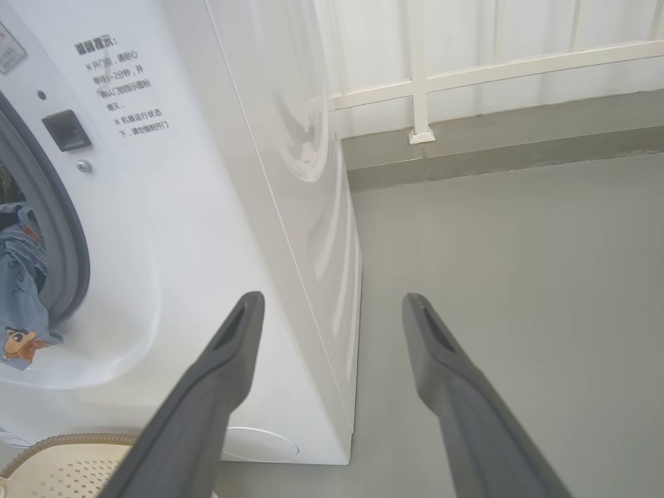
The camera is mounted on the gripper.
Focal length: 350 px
[INFO] 3D distance between the clothes located at (x=1, y=290) and the grey gasket located at (x=70, y=252) (inches): 3.8
[INFO] farther-by the low ledge located at (x=544, y=124) vs the grey gasket located at (x=70, y=252) (inches): 29.2
[INFO] the clothes located at (x=1, y=290) z distance from camera (inches): 11.7
[INFO] the spot at (x=411, y=120) camera depth (inches): 45.2
[INFO] the low ledge located at (x=544, y=124)–the spot at (x=230, y=359) distance (inches): 46.6
